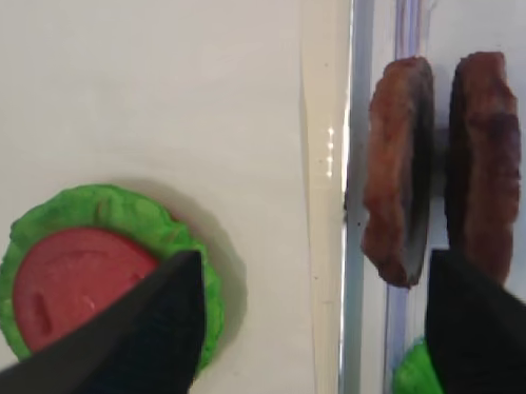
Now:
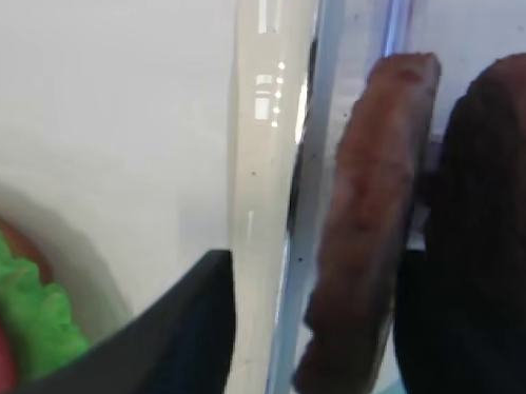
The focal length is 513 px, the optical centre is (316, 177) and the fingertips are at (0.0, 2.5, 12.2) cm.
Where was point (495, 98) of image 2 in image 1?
[458, 80]
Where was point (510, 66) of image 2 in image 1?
[466, 60]
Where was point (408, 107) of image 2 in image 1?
[407, 78]
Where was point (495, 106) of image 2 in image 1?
[458, 84]
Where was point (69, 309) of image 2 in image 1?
[206, 257]
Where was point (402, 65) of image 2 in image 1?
[403, 61]
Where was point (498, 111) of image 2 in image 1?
[458, 86]
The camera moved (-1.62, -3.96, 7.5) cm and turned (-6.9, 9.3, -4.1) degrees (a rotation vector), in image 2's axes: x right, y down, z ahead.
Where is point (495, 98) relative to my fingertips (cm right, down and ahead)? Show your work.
Match in image 1: (458, 80)
Lens distortion: small
With the camera's turn undone = (458, 80) rotated by (6.9, -9.3, 4.1) degrees = (383, 26)
Shift in x = 383 - 495 = -112 px
Pixels from centre = 383 - 316 = 67 px
Depth = (focal length * move right - pixels from centre * move ahead) / shift = (513 * (-1.62) - 67 * 7.5) / (-112) = (-831.06 - 502.5) / (-112) = -1333.56 / (-112) = 11.9 cm
Right of the camera = (x - centre x) * depth / focal length = (495 - 316) * 11.9 / 513 = 4.2 cm
Down from the camera = (y - centre y) * depth / focal length = (98 - 177) * 11.9 / 513 = -1.8 cm
Offset = (right, down, depth) - fingertips = (4.2, -1.8, 11.9) - (0.0, 2.5, 12.2) = (4.2, -4.3, -0.3) cm
Between the fingers? no
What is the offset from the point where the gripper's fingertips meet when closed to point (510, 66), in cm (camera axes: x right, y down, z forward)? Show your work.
Match in image 1: (466, 60)
Lens distortion: small
With the camera's turn undone = (466, 60) rotated by (6.9, -9.3, 4.1) degrees = (393, 6)
Shift in x = 393 - 510 = -117 px
Pixels from centre = 393 - 316 = 77 px
Depth = (focal length * move right - pixels from centre * move ahead) / shift = (513 * (-1.62) - 77 * 7.5) / (-117) = (-831.06 - 577.5) / (-117) = -1408.56 / (-117) = 12.0 cm
Right of the camera = (x - centre x) * depth / focal length = (510 - 316) * 12.0 / 513 = 4.5 cm
Down from the camera = (y - centre y) * depth / focal length = (66 - 177) * 12.0 / 513 = -2.6 cm
Offset = (right, down, depth) - fingertips = (4.5, -2.6, 12.0) - (0.0, 2.5, 12.2) = (4.5, -5.1, -0.2) cm
Between the fingers? no
